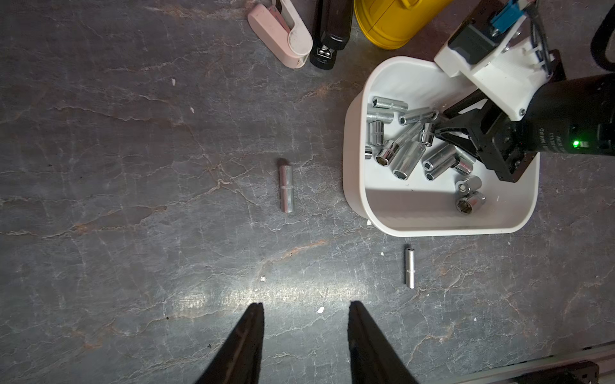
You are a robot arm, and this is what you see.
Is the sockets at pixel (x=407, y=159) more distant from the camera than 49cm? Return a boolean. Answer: false
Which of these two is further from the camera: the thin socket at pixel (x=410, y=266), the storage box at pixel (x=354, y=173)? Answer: Looks like the thin socket.
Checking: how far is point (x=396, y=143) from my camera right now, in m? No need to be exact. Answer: Maybe 0.27m.
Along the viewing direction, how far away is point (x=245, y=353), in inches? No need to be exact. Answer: 3in, roughly.
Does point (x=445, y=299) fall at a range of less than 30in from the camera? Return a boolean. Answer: true
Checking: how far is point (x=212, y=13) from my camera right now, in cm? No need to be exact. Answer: Estimated at 22cm.
